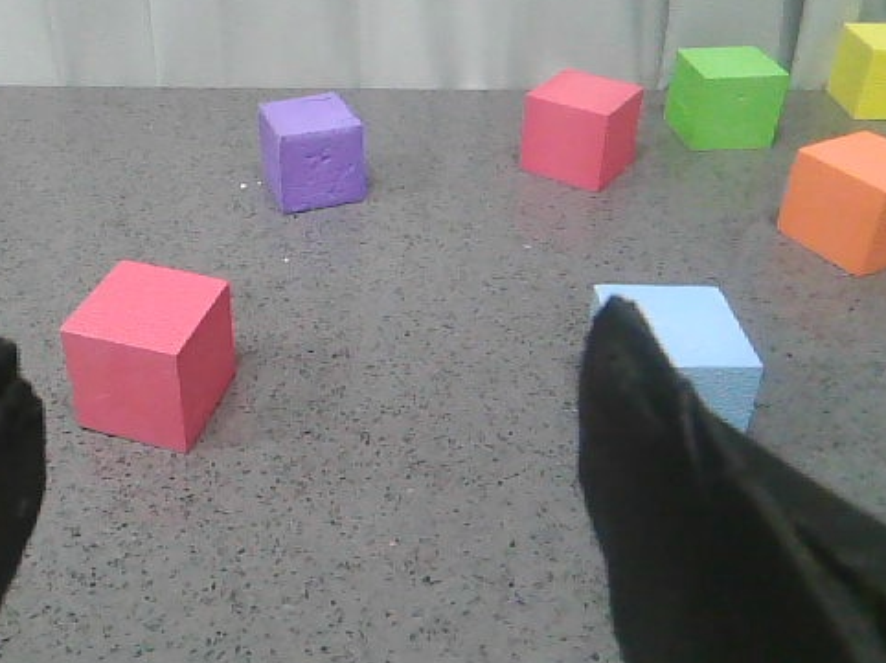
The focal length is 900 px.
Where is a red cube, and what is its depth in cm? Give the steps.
Location: (149, 338)
Endpoints: (127, 438), (166, 268)
Apparent size = √((166 − 127)² + (438 − 268)²) = 174 px
Actual size ≈ 8.3 cm
Distance = focal length × actual size ÷ apparent size = 900 × 8.3 ÷ 174 = 42.9 cm
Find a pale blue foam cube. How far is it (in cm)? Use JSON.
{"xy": [692, 320], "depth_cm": 41.3}
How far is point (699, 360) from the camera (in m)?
0.39
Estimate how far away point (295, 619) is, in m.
0.35
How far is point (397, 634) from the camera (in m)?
0.35
